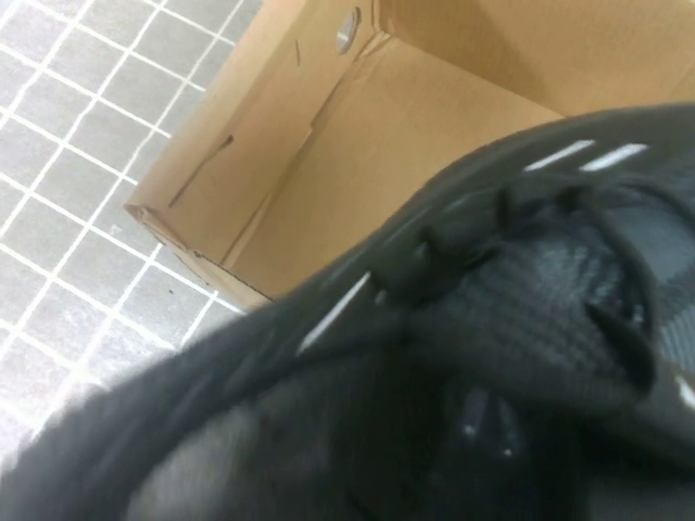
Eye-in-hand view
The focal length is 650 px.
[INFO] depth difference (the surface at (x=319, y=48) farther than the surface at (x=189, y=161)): 8 centimeters
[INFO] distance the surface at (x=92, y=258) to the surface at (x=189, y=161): 15 centimeters
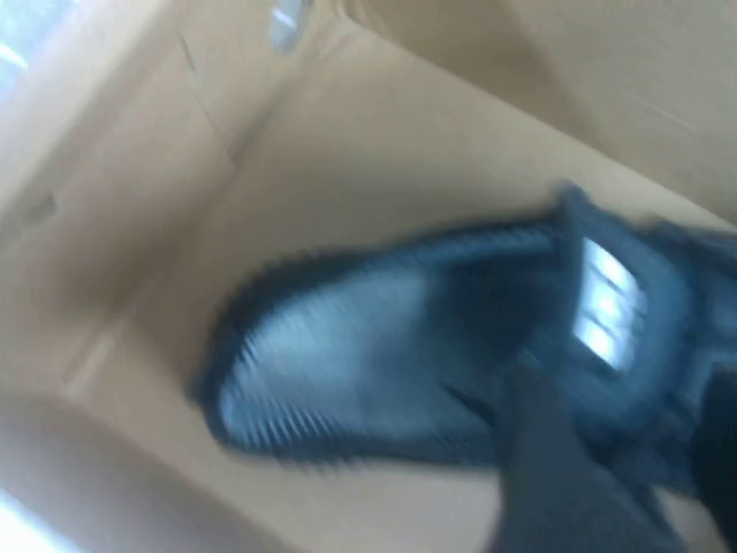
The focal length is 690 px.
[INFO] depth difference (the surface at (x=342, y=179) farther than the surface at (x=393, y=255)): 7 centimeters
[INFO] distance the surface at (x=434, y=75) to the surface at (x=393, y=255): 12 centimeters
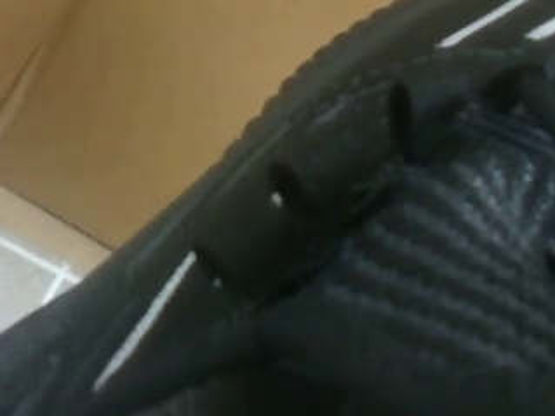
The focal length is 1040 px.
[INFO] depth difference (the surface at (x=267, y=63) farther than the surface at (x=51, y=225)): 13 centimeters
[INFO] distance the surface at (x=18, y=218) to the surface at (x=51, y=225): 4 centimeters
